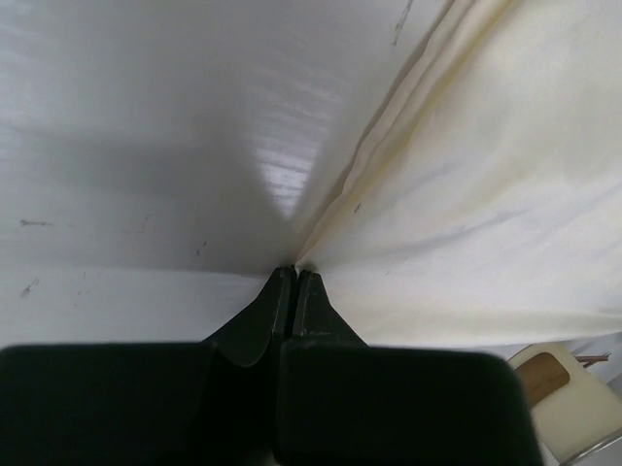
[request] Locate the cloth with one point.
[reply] column 466, row 214
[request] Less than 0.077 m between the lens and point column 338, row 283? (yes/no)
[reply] no
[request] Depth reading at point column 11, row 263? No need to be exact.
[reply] about 0.10 m
